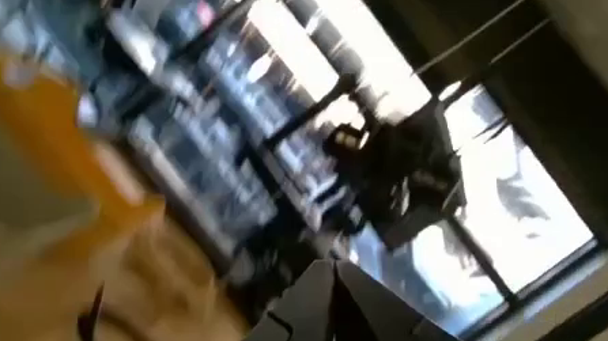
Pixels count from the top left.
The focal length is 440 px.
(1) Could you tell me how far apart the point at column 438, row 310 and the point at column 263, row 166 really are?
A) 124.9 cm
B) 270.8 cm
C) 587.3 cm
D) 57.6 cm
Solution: B
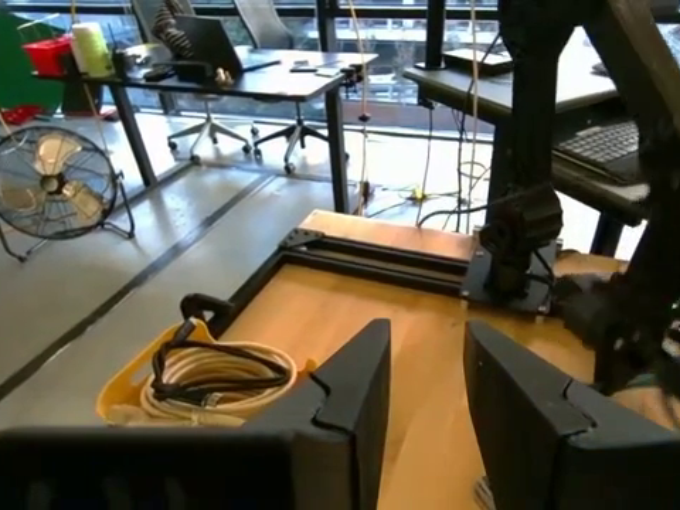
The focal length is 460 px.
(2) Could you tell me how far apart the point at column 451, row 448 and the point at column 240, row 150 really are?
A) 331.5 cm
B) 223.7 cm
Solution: A
